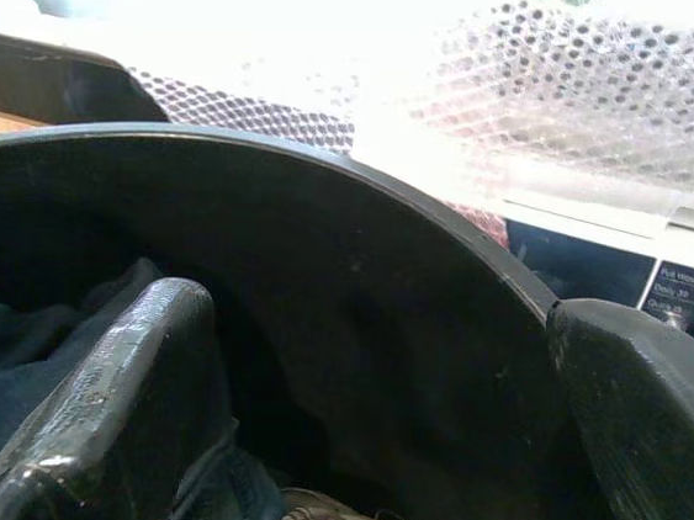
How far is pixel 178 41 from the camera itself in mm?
278

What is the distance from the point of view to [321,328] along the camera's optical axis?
229 millimetres

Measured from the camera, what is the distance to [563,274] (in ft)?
1.03

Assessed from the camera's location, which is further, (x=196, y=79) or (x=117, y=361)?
(x=196, y=79)

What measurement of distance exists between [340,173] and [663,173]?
0.525 feet

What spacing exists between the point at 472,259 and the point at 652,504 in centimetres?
10.9

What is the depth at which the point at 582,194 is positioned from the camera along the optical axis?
0.838 feet

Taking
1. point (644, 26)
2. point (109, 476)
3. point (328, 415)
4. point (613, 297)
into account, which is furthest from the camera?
point (613, 297)

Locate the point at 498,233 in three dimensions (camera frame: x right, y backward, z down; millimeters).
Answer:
(86, -286, -15)

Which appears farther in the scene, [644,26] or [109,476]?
[644,26]

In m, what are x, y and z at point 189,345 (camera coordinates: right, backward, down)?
(-0.026, -0.081, 0.014)

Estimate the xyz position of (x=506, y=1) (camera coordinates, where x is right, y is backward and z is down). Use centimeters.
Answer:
(6.8, -21.6, -11.1)

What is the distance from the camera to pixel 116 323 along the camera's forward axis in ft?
0.24

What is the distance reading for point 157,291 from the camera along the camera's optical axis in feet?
0.29

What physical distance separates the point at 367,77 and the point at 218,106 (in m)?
0.10

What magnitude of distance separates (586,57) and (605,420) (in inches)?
7.49

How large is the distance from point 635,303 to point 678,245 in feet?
0.21

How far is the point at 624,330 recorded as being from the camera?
7.8cm

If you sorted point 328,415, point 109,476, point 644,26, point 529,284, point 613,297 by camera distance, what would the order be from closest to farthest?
1. point 109,476
2. point 529,284
3. point 644,26
4. point 328,415
5. point 613,297

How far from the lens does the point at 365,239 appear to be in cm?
19.4

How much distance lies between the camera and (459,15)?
0.22 metres

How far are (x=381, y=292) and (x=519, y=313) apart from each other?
0.06 meters

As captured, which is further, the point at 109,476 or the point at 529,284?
the point at 529,284
